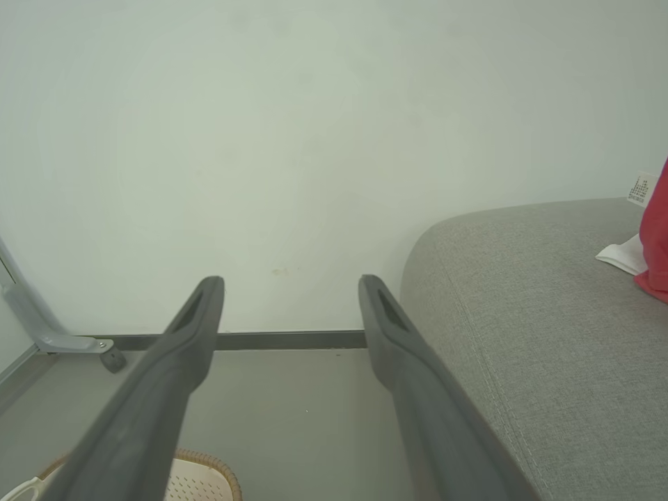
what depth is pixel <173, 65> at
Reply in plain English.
Seen from the camera, pixel <173, 65> lies at a depth of 52.4 centimeters.
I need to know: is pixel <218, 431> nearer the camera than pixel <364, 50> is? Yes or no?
No.
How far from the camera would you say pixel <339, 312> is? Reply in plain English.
From the viewpoint of this photo, pixel <339, 312> is 72.7 centimeters away.
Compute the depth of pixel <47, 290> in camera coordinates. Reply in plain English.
By my estimate, pixel <47, 290> is 75.6 centimeters from the camera.
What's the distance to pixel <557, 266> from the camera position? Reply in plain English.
The distance between the lens and pixel <557, 266> is 35.3 centimeters.
